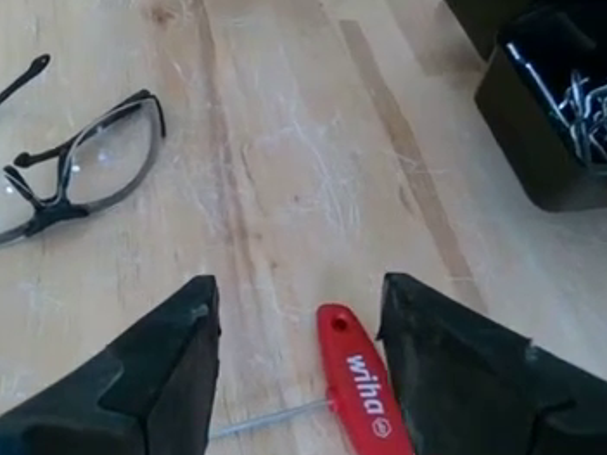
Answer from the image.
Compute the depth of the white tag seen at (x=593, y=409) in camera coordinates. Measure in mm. This photo doesn't show any white tag.
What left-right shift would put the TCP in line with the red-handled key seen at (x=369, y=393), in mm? Roughly 37 millimeters right for the red-handled key seen at (x=369, y=393).
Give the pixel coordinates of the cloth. No cloth in view, so I can't say.
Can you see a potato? No
